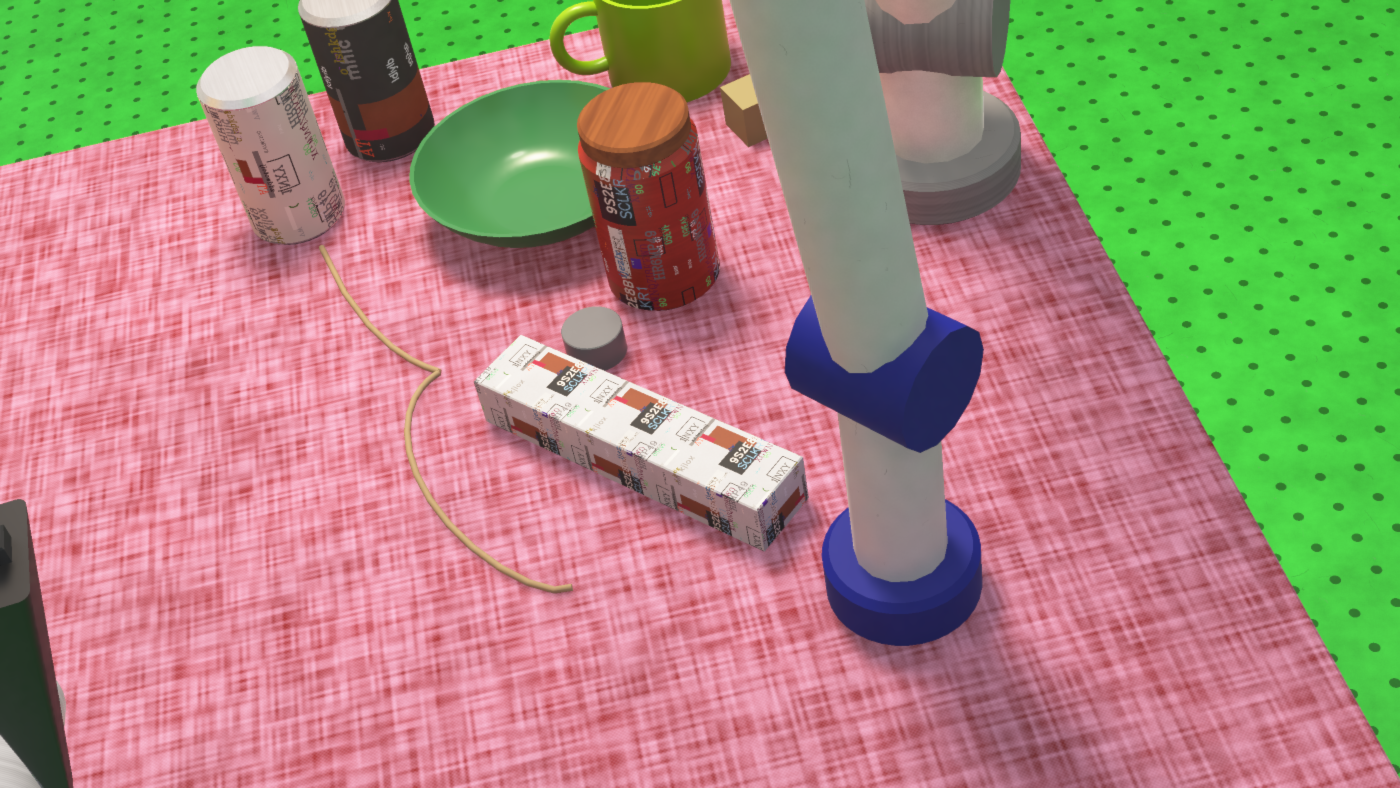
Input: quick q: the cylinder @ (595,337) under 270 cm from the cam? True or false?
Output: True
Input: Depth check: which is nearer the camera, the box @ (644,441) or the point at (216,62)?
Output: The nearer one is the box @ (644,441).
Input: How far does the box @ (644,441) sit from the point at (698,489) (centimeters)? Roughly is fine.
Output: Best guess: 5 cm.
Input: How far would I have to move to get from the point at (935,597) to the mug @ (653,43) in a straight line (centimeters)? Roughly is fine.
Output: Estimated: 50 cm.
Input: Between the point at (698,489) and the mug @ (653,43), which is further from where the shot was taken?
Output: The mug @ (653,43) is more distant.
